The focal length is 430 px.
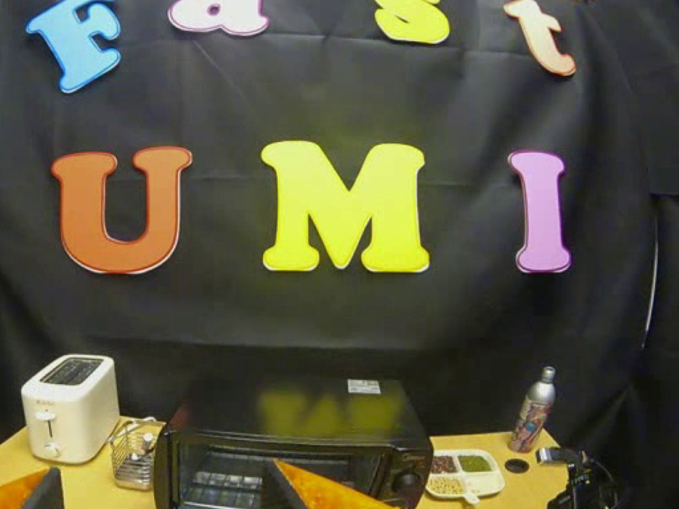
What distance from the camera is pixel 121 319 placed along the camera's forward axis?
2.482ft

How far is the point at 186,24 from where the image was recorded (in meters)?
0.783

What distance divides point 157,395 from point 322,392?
41.8cm

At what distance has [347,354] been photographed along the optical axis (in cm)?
81.4

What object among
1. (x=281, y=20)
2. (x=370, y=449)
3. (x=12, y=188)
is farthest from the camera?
(x=281, y=20)

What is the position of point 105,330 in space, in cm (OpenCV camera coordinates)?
(-46.7, 17.4, 75.0)

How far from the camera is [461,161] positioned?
87.9 centimetres

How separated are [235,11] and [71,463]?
1.075 meters

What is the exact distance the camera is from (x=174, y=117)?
0.792 m

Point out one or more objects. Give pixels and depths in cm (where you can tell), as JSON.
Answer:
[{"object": "white toaster", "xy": [68, 407], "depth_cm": 48.9}, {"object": "small wire basket", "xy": [136, 452]}, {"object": "black electric oven", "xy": [291, 451], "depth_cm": 41.4}]

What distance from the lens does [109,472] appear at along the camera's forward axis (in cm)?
50.4

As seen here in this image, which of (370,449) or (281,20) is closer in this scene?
(370,449)

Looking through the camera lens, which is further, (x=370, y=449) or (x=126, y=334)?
(x=126, y=334)

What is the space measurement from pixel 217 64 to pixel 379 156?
1.299ft

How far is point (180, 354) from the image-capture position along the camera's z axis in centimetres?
76.6

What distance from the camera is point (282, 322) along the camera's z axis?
2.628 ft

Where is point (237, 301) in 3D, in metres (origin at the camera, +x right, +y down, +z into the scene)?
(-0.196, 0.102, 0.795)

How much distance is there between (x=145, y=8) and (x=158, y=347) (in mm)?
875
